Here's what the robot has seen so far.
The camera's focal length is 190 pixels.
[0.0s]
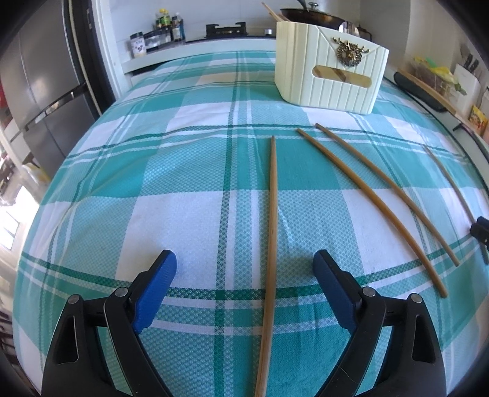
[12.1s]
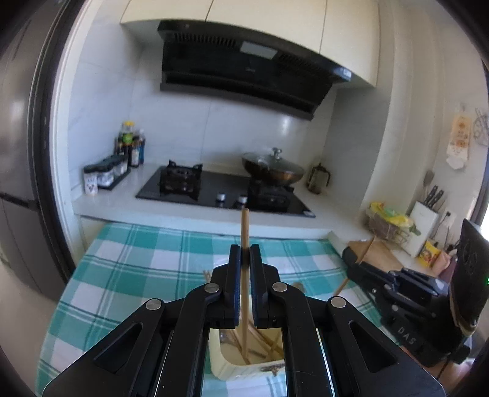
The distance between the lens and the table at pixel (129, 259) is 42.5 cm.
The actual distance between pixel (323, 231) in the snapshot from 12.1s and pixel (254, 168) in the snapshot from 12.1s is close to 39.2 cm.
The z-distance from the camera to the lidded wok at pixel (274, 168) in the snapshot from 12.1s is 75.2 cm.
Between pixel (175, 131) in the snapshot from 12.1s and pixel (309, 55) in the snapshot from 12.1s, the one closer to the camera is pixel (309, 55) in the snapshot from 12.1s.
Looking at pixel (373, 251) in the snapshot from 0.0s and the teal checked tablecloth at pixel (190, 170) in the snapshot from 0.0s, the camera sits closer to pixel (373, 251) in the snapshot from 0.0s.
